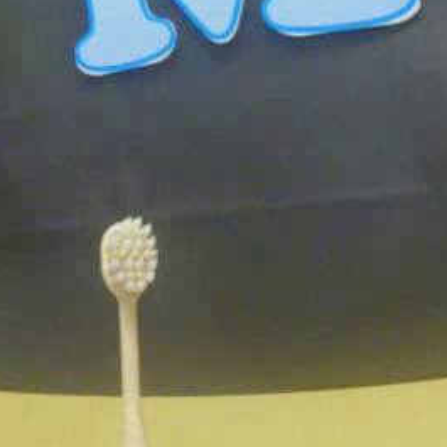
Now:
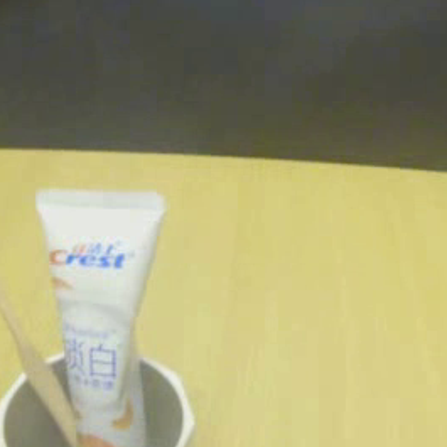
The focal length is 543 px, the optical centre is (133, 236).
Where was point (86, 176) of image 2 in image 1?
[148, 419]
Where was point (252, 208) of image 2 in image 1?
[320, 444]
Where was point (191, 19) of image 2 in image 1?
[241, 251]
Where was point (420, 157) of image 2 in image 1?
out of view
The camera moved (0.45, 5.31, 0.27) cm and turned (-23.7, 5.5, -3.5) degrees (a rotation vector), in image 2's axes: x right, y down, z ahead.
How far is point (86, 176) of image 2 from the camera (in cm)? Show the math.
In image 1: (148, 419)
Lens distortion: too large to triangulate
Depth ≈ 56.2 cm
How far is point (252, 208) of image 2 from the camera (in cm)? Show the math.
In image 1: (320, 444)
Lens distortion: too large to triangulate
Depth ≈ 48.8 cm
